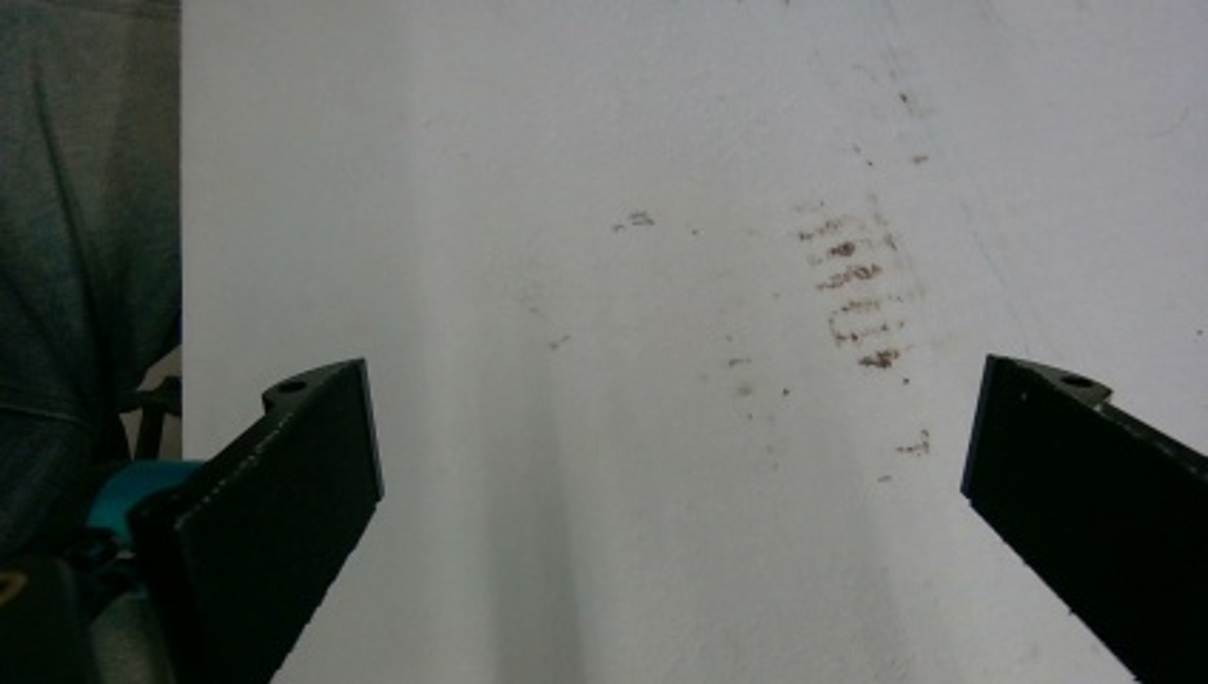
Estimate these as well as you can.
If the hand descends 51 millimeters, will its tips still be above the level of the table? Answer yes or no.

Yes

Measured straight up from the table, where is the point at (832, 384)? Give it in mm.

Approx. 0 millimeters

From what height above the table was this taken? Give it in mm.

Approx. 208 millimeters

